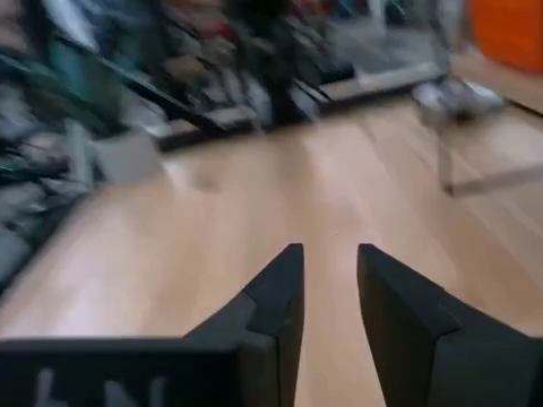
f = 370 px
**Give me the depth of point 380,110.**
70.0 cm.

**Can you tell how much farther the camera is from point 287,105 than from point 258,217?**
25.8 cm.

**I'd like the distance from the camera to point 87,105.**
62.1 cm.

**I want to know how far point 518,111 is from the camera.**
54.0 cm.

